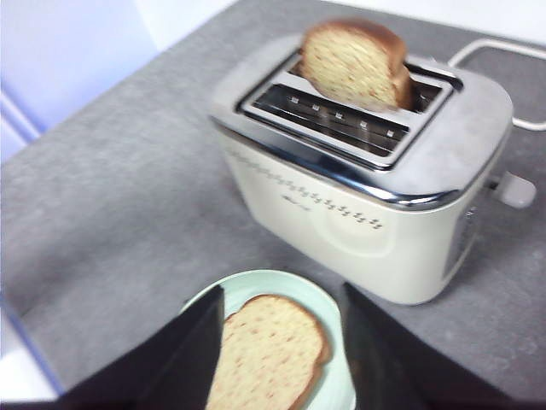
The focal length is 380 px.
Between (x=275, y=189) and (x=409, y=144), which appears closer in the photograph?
(x=409, y=144)

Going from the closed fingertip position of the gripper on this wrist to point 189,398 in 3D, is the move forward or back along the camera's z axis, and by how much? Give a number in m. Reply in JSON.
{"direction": "back", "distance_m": 0.032}

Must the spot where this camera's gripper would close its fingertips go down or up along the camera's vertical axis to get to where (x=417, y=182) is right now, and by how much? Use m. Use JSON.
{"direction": "up", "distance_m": 0.044}

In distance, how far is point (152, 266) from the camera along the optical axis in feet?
1.609

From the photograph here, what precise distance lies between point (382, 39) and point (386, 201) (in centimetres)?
13.7

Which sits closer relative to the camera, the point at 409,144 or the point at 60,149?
the point at 409,144

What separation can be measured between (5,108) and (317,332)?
122.3 cm

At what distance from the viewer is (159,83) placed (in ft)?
2.493

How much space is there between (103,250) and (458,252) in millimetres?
436

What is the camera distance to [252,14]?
86.3 centimetres

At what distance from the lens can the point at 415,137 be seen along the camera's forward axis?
0.289 m

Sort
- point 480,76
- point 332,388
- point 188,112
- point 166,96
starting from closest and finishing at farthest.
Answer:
point 480,76, point 332,388, point 188,112, point 166,96

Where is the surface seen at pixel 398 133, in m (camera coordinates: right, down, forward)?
(0.095, -0.056, 0.309)

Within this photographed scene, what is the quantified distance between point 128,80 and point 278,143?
0.601m

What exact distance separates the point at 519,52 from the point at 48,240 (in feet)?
2.516

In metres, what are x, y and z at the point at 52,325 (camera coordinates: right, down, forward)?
(-0.273, 0.147, 0.464)

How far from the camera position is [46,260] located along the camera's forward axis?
1.744 feet

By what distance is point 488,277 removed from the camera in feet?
1.310

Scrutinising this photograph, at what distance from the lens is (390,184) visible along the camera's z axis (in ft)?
0.877

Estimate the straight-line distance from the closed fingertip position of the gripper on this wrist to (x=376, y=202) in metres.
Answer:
0.165

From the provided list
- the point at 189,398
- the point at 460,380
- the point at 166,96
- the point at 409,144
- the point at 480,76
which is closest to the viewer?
the point at 460,380

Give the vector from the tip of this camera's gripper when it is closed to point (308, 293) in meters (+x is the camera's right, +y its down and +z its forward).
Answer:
(0.029, 0.066, 0.286)

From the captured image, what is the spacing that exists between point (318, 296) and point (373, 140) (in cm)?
17.1

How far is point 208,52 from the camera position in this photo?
79.9 cm

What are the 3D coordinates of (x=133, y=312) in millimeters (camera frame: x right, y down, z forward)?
(-172, 128, 455)

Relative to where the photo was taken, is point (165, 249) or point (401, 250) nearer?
point (401, 250)

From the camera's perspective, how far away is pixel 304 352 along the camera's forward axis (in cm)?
37.0
